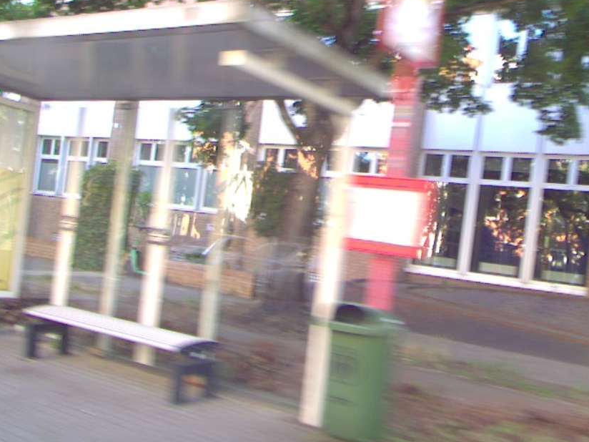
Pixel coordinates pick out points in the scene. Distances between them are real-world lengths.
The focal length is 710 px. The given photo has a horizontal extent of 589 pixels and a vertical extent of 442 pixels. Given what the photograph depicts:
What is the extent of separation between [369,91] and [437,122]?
1377cm

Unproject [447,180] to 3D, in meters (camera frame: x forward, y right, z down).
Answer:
(17.94, 3.96, -1.00)

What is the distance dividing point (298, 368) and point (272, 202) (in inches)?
308

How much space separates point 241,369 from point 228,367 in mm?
124

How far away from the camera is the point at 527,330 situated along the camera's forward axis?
12.0 metres

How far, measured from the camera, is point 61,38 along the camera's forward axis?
4778 mm

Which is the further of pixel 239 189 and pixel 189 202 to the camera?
pixel 189 202

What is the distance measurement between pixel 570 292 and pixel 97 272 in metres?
11.0

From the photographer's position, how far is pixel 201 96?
19.8 ft

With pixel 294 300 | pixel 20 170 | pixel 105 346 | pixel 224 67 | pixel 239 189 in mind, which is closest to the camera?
pixel 224 67

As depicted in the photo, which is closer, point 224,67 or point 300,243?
point 224,67

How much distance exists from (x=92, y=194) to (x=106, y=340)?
11.3 m

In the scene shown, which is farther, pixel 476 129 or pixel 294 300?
pixel 476 129

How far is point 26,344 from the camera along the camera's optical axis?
22.9 ft

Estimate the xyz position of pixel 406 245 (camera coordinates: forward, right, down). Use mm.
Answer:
(3853, 623, 133)

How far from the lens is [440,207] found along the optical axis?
19650 mm

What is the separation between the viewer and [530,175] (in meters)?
20.0

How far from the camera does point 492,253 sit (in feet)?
61.1

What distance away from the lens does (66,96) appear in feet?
23.1

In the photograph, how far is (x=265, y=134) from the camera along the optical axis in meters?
21.6

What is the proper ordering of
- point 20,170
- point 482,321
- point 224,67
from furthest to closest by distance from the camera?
point 482,321, point 20,170, point 224,67

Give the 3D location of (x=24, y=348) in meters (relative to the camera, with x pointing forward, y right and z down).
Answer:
(6.84, -2.53, 1.16)

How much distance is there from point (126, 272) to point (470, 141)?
8.92 metres
